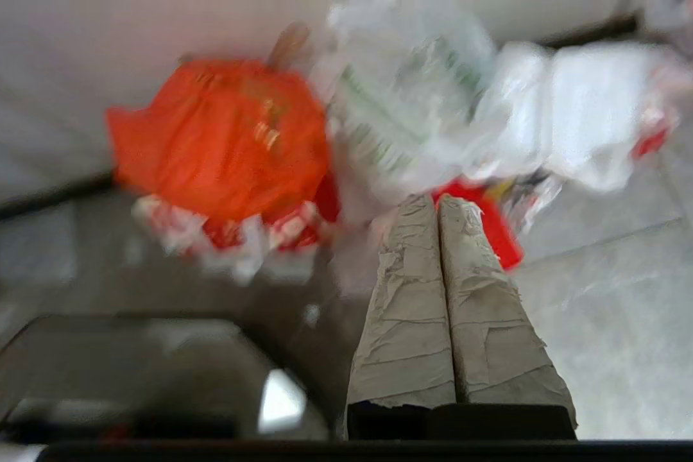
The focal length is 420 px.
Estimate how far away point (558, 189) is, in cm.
70.3
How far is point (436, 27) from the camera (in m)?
0.58
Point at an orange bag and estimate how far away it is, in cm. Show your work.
Position in the image: (222, 149)
Edge pixels: (217, 219), (219, 60)
Span in pixels = sqrt((219 - 217)**2 + (219 - 60)**2) = 159 px
Physical span ~ 18.7 cm
Depth = focal length * physical span / span in pixels = 420 * 18.7 / 159 = 49.4 cm
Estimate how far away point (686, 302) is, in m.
0.68
